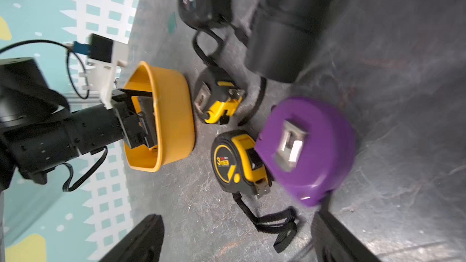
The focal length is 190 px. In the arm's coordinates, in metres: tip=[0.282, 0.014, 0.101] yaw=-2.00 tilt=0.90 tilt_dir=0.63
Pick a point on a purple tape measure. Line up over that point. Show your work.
Purple tape measure: at (309, 148)
Going straight down, the gripper lands at: (320, 181)
Error right in the picture ≈ 0.013 m (measured parallel to the ground, though from here the point appears left of the landing spot)
Error up in the picture ≈ 0.034 m
Picture right, in the arm's axes = (cos(yaw), sin(yaw)) = (cos(-2.00), sin(-2.00)) = (-0.416, -0.909)
Picture up, in the arm's axes = (-sin(yaw), cos(yaw)) = (0.909, -0.416)
Move = error right * picture right + error up * picture up = 0.013 * (-0.416, -0.909) + 0.034 * (0.909, -0.416) = (0.025, -0.026) m
Target = tip + move = (0.282, 0.014) + (0.025, -0.026) = (0.307, -0.012) m
Distance to move = sqrt(0.025^2 + (-0.026)^2) = 0.036 m
Lined up before moving (within 0.02 m)? 0.036 >= 0.02, so no
